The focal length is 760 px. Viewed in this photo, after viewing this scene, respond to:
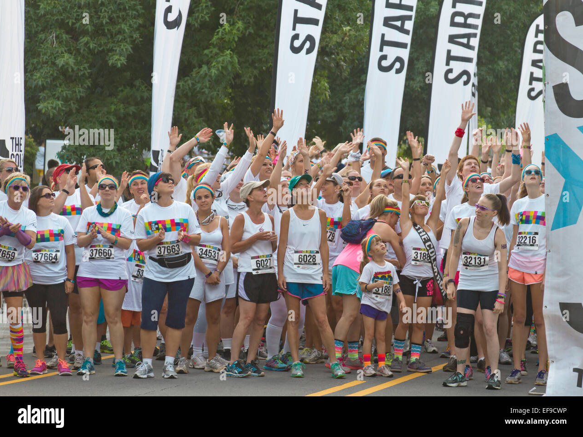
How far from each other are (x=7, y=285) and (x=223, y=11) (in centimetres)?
1427

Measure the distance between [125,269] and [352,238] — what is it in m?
2.63

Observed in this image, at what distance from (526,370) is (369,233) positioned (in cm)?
260

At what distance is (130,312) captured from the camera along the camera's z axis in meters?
9.23

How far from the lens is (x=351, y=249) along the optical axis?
29.5ft

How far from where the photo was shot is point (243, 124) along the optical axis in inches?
928

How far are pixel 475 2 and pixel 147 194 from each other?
26.3 feet

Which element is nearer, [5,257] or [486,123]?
[5,257]

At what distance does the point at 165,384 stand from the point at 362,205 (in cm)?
365

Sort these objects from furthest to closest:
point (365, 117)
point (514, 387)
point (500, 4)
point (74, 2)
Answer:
point (500, 4) > point (74, 2) > point (365, 117) > point (514, 387)

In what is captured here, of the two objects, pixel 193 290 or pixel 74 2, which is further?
pixel 74 2

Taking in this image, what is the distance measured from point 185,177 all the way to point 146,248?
2.54m

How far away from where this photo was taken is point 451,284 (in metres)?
8.01

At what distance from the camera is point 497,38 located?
29.3 meters

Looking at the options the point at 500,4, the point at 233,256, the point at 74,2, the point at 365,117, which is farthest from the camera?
the point at 500,4

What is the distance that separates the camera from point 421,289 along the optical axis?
348 inches

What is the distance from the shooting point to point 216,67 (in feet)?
62.1

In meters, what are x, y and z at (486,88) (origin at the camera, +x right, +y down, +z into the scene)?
(7.63, -5.09, 29.63)

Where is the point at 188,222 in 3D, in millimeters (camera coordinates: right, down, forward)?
(-1122, 42, 8220)

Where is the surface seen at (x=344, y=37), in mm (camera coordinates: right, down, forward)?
(1649, -5672, 23749)

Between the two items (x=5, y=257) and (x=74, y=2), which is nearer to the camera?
(x=5, y=257)

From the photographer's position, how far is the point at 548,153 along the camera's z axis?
6.29m
